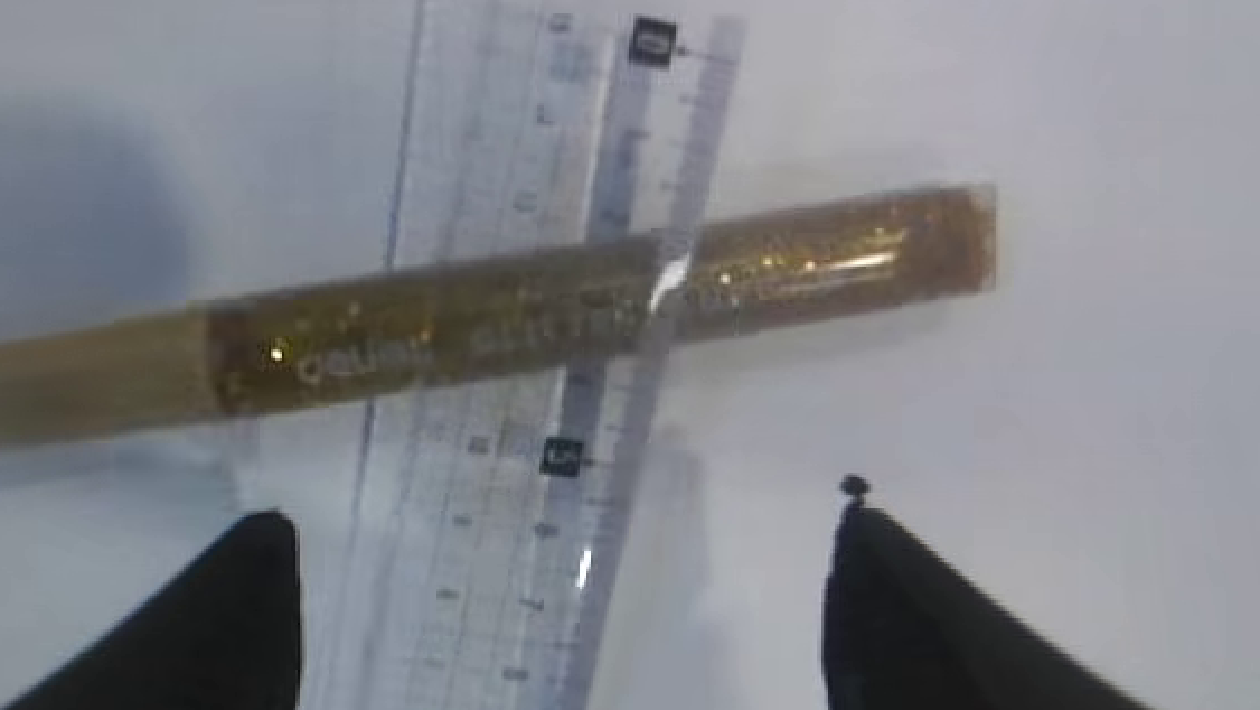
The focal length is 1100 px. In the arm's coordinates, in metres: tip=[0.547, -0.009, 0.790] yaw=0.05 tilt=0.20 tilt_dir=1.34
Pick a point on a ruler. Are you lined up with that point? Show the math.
Ruler: at (500, 648)
Spot straight below the gripper: (550, 501)
Offset right in the picture ≈ -0.007 m
Offset up in the picture ≈ -0.020 m
Picture right, in the arm's axes = (cos(yaw), sin(yaw)) = (cos(0.05), sin(0.05)) = (0.999, 0.050)
Picture up, in the arm's axes = (-sin(yaw), cos(yaw)) = (-0.050, 0.999)
Move = offset right * picture right + offset up * picture up = -0.007 * (0.999, 0.050) + (-0.020) * (-0.050, 0.999) = (-0.006, -0.020) m
Target = tip + move = (0.547, -0.009) + (-0.006, -0.020) = (0.541, -0.029) m
Length of the move = sqrt((-0.006)^2 + (-0.020)^2) = 0.021 m
Lined up (within 0.02 m)? 0.021 >= 0.02, so no
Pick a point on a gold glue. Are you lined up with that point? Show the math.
Gold glue: at (477, 334)
Spot straight below the gripper: (550, 501)
Offset right in the picture ≈ -0.010 m
Offset up in the picture ≈ 0.025 m
Picture right, in the arm's axes = (cos(yaw), sin(yaw)) = (cos(0.05), sin(0.05)) = (0.999, 0.050)
Picture up, in the arm's axes = (-sin(yaw), cos(yaw)) = (-0.050, 0.999)
Move = offset right * picture right + offset up * picture up = -0.010 * (0.999, 0.050) + 0.025 * (-0.050, 0.999) = (-0.011, 0.024) m
Target = tip + move = (0.547, -0.009) + (-0.011, 0.024) = (0.536, 0.015) m
Length of the move = sqrt((-0.011)^2 + 0.024^2) = 0.026 m
Lined up (within 0.02 m)? 0.026 >= 0.02, so no
